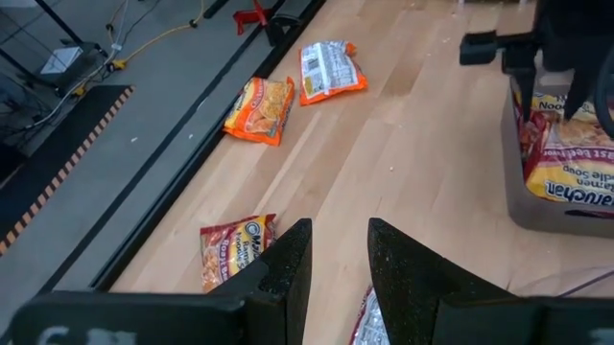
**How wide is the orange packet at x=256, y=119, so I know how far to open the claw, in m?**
0.091 meters

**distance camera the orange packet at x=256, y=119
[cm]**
53.5 centimeters

